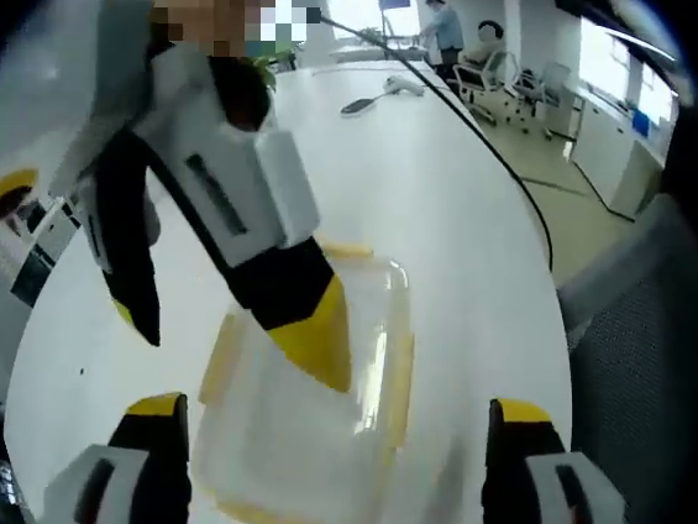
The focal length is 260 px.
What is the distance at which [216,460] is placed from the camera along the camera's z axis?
0.15 m

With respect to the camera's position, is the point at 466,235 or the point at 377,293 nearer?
the point at 377,293

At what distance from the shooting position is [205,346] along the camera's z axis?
0.736 feet

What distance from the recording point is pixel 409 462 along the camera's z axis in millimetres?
145

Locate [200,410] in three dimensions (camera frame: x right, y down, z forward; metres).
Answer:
(-0.136, 0.134, 0.182)

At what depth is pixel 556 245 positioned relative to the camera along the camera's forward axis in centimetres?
132.0

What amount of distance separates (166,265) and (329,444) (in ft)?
1.05

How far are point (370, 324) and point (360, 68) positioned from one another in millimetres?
1363

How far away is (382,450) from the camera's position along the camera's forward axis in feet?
0.51

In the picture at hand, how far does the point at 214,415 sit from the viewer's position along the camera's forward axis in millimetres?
179

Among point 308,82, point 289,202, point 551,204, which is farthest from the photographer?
point 551,204

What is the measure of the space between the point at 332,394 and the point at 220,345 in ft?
0.40

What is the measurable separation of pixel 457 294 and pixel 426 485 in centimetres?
17.0

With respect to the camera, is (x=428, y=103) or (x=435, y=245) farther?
(x=428, y=103)

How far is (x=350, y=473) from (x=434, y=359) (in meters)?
0.11

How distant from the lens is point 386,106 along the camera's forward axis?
0.58m

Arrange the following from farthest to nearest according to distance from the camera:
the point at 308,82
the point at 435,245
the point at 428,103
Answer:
the point at 308,82 → the point at 428,103 → the point at 435,245

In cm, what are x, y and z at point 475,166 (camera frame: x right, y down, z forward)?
(20.5, -15.9, 37.1)

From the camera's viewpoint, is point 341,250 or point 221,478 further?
point 341,250

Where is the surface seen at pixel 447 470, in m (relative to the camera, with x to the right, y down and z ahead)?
(0.075, 0.151, 0.136)

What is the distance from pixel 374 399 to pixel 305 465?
7.6 centimetres

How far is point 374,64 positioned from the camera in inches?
45.15

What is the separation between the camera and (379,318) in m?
0.23
